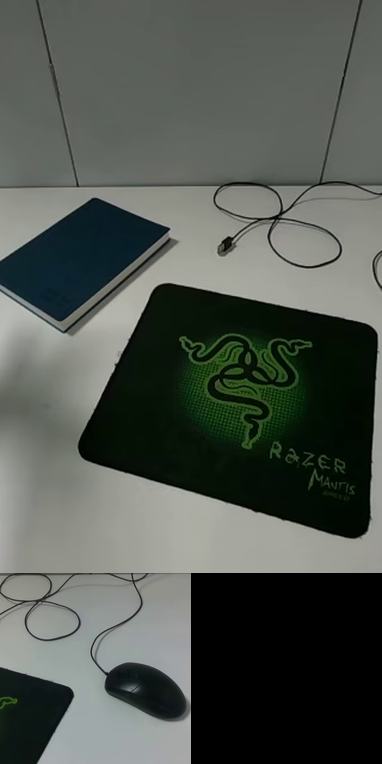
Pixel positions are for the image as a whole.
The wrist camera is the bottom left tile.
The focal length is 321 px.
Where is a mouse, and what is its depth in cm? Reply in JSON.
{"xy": [145, 689], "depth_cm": 41.4}
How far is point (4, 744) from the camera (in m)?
0.42
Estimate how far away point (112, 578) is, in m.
0.63
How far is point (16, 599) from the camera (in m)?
0.62
